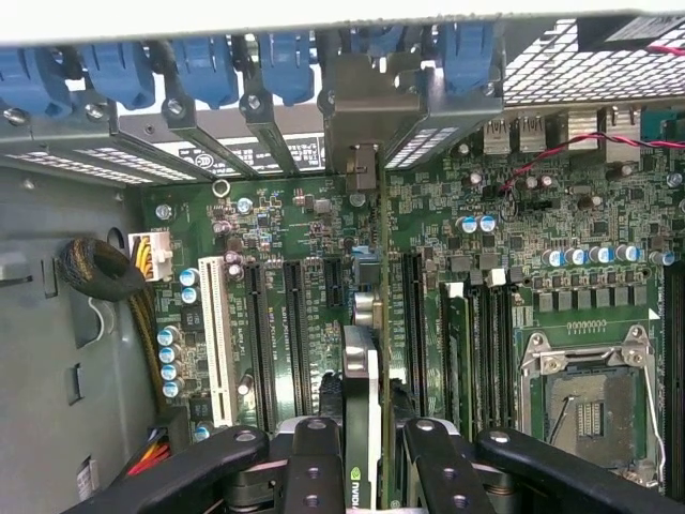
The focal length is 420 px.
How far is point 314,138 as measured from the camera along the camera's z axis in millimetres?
147

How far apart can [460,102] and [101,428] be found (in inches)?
7.40

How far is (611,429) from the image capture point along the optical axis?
232 mm

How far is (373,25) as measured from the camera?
70 mm

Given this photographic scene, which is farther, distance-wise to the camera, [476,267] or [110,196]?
[476,267]

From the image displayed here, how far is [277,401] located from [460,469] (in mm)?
156

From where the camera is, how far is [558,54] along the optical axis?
0.415 feet

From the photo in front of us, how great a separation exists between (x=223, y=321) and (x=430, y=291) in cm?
10.9

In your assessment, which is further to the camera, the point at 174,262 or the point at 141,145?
the point at 174,262

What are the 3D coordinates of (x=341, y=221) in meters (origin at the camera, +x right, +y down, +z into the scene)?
(0.000, -0.021, 0.220)

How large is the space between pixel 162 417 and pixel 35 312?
91 mm

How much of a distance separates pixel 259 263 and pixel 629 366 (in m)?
0.210

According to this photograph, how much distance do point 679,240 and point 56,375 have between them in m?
0.302

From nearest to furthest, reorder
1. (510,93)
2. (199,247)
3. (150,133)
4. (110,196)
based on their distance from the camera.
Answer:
(150,133)
(510,93)
(110,196)
(199,247)

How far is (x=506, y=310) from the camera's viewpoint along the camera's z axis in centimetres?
22.4

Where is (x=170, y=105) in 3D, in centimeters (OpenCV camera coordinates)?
(-4.3, -4.0, 10.6)

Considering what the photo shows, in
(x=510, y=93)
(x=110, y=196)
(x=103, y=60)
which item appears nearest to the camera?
(x=103, y=60)

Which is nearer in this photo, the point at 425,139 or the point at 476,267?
the point at 425,139

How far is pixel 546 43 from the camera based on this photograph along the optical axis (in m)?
0.118

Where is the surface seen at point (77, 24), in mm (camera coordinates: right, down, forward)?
(-43, -38, 67)

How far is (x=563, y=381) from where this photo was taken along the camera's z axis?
22.9 centimetres

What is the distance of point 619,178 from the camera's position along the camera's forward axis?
0.723 ft

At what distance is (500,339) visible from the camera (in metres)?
0.225
